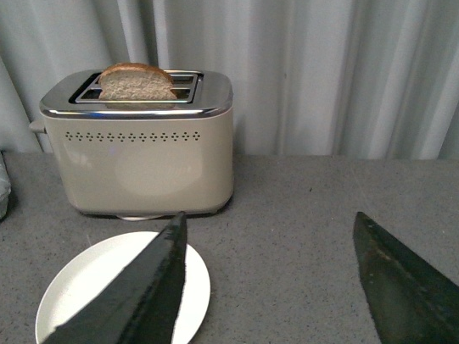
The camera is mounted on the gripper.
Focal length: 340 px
Wrist camera up/down from the gripper's centerline toward the plate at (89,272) = down
finger-to-bread at (125,81) gap (centimeters) = 36.9
the toaster lateral displacement from the fingertips (centimeters; count left as positive) = +14.1
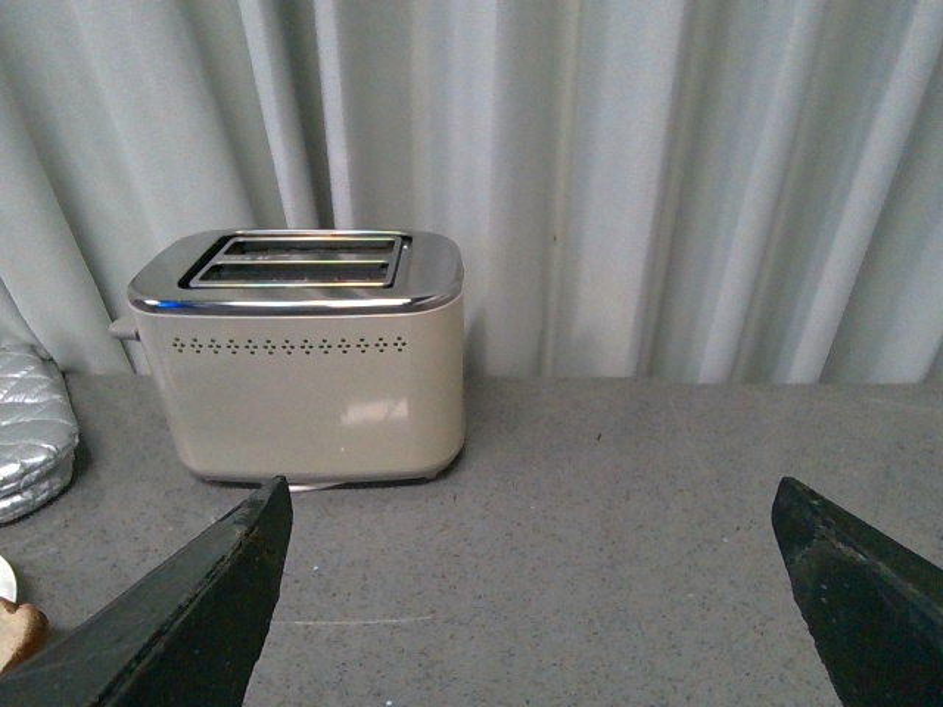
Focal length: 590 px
Wrist camera up/down from the gripper's centerline toward the bread = down
finger-to-toaster gap (centimeters) = 35.2
the bread lateral displacement from the fingertips (centimeters; count left as positive) = +28.1
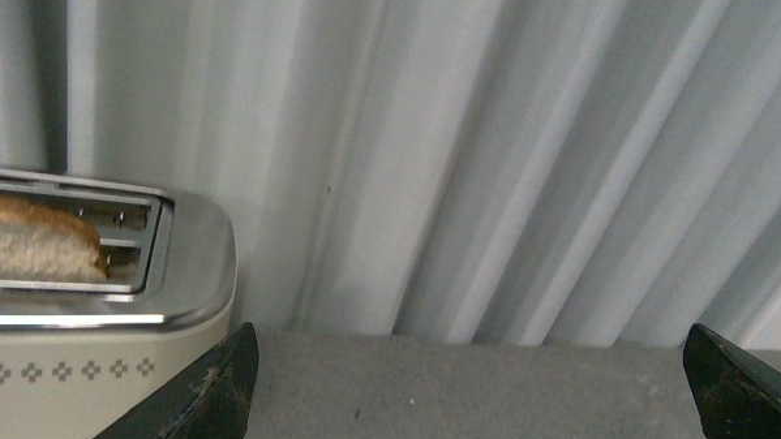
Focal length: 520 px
Wrist camera up/down from the gripper's centerline toward the toaster = down
finger-to-bread gap (centimeters) = 27.3
the toaster lateral displacement from the fingertips (centimeters; positive means left) = +18.8
